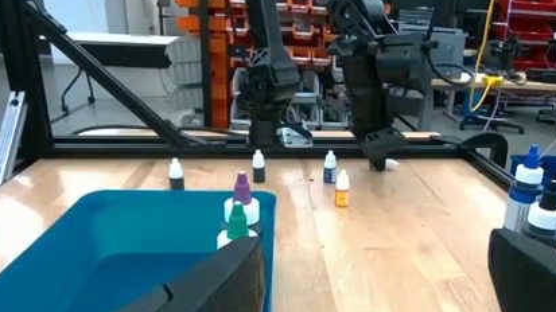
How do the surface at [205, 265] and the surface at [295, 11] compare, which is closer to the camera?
surface at [205, 265]
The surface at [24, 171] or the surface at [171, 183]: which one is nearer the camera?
surface at [171, 183]
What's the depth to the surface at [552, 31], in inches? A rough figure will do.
130
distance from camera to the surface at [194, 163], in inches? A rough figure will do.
29
